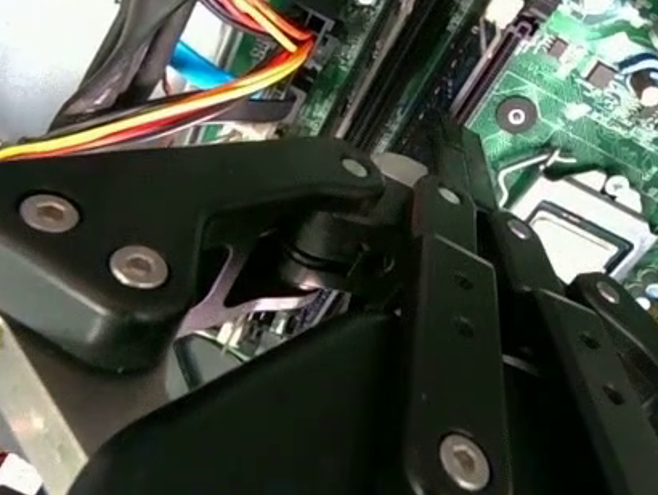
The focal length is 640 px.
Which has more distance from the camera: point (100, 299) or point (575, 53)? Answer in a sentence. Point (575, 53) is deeper.
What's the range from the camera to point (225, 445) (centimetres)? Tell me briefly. Depth: 6.6cm.
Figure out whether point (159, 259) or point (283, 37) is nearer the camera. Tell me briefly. point (159, 259)
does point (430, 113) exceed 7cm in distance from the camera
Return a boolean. True
